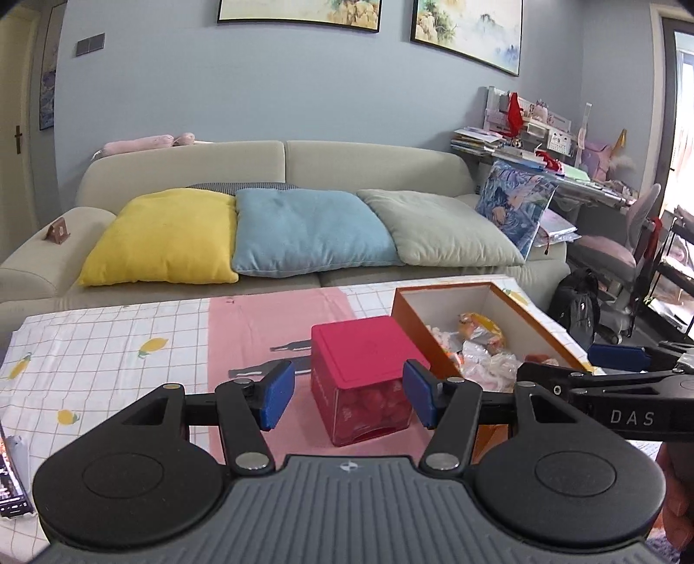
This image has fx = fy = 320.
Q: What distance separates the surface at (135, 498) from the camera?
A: 0.04 meters
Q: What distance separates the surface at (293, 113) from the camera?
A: 1.35 meters
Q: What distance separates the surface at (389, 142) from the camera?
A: 1.55 meters
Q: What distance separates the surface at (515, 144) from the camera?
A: 1.53 meters
